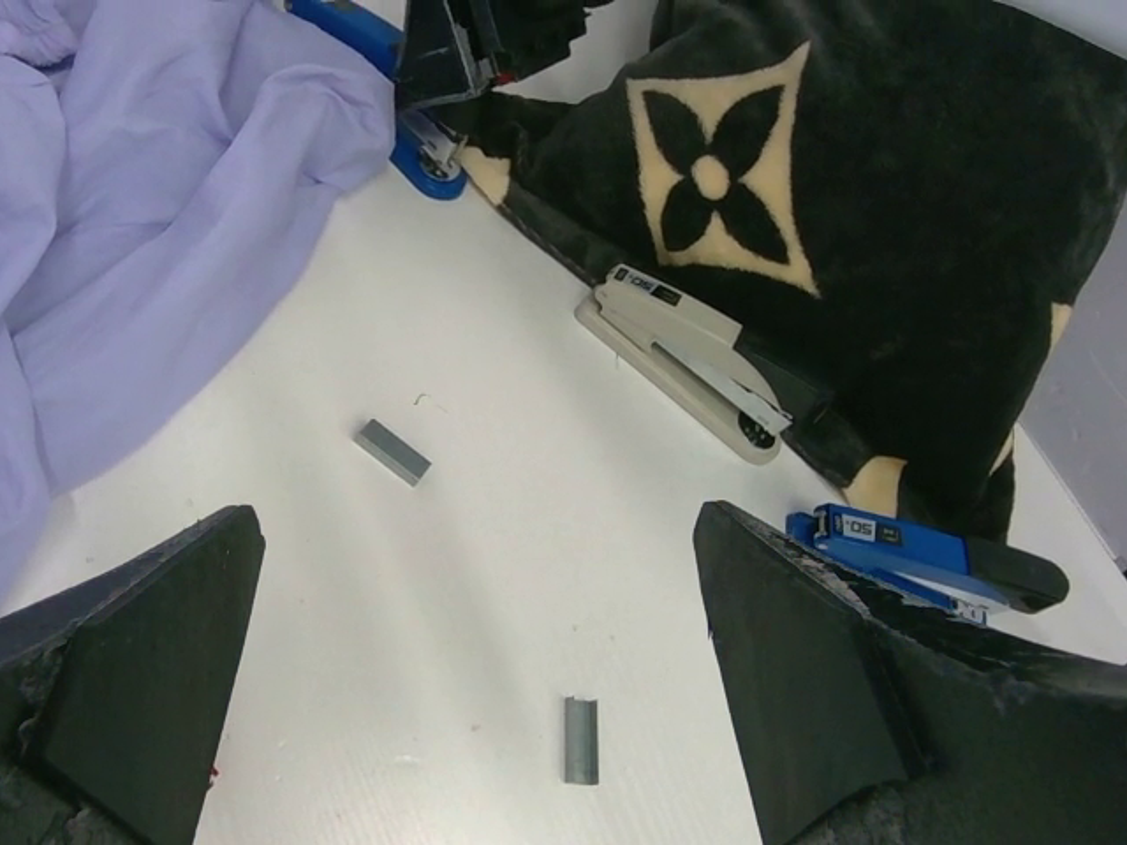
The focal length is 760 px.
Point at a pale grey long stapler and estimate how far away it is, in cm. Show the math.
Location: (654, 324)
Endpoints: (606, 279), (784, 428)
Size in pixels = sqrt((784 - 606)^2 + (428 - 279)^2) = 232 px
Physical size: about 13.8 cm
Distance = focal length * physical size / size in pixels = 760 * 13.8 / 232 = 45.2 cm
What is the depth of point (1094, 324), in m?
0.63
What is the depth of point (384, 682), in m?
0.32
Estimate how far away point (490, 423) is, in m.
0.40
